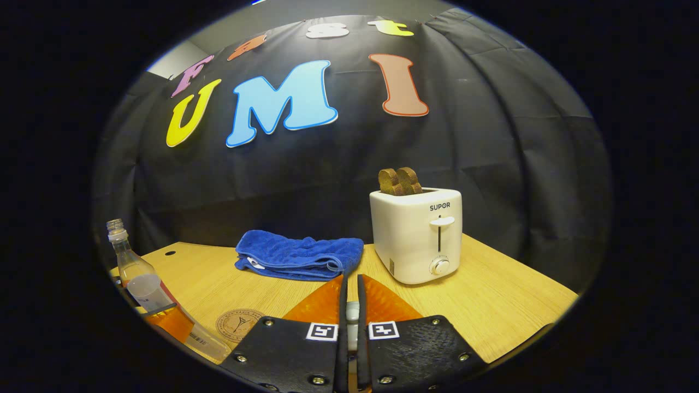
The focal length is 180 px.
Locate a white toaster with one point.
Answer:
(417,240)

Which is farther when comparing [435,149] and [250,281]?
[435,149]

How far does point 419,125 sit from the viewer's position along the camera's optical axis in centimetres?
44.1

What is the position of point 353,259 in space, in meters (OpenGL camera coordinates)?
(0.008, -0.128, -0.320)

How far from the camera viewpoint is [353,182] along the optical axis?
17.32 inches

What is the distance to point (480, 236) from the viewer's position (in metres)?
0.424

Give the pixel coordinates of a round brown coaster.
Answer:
[238,323]

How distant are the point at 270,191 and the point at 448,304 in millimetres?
471

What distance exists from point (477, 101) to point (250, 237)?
0.841 metres

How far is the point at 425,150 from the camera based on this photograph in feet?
1.470

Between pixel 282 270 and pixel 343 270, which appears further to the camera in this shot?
pixel 282 270

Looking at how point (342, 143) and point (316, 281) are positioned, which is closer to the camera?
point (316, 281)

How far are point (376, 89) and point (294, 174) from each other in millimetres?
372

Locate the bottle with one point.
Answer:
(137, 273)

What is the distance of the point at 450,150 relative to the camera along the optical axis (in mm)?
448

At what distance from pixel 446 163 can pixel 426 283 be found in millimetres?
387

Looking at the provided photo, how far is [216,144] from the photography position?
0.389 metres

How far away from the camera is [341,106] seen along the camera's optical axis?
1.341 feet

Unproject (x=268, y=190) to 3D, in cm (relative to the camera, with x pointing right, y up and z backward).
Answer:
(-21.2, 3.3, -42.3)

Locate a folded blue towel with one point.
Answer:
(298, 254)

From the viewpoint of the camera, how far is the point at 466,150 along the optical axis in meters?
0.430
